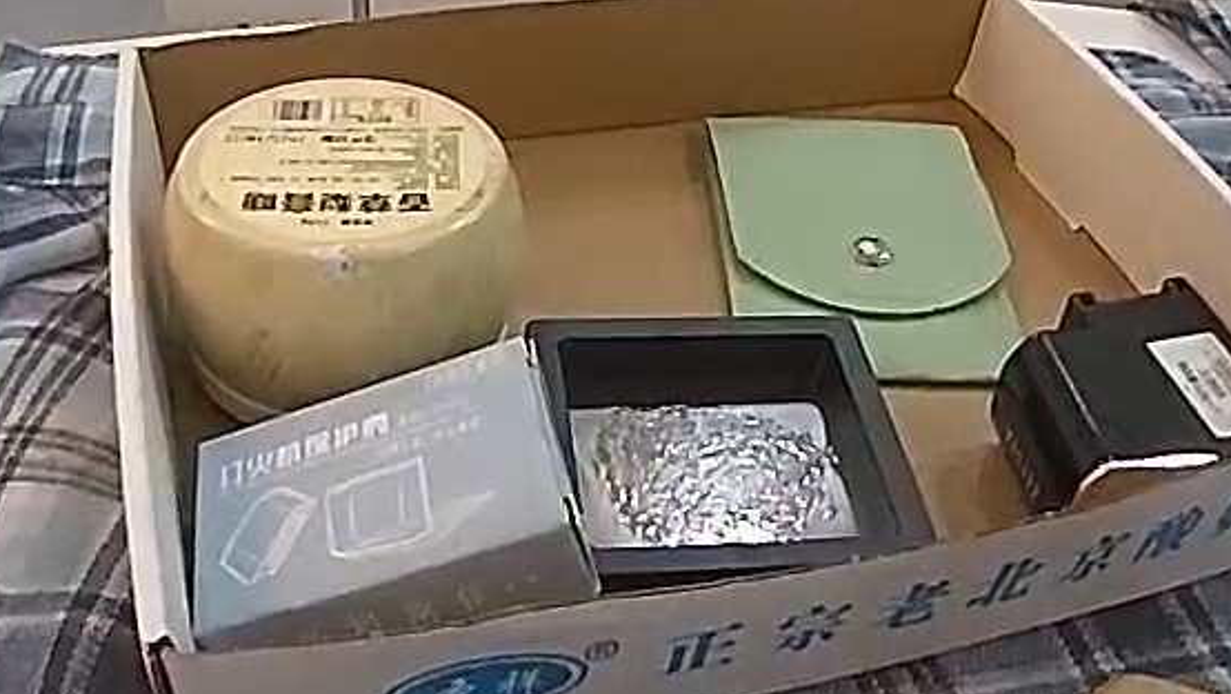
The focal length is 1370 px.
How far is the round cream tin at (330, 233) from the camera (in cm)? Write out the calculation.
True span ~ 7.2 cm
Edges: (163, 286), (515, 175)
Span in the image = sqrt((515 - 163)**2 + (286 - 175)**2) = 369 px
Depth = focal length * true span / span in the image = 1370 * 7.2 / 369 = 26.7 cm
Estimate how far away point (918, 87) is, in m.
0.39
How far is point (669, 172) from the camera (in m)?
0.35
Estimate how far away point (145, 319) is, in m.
0.25
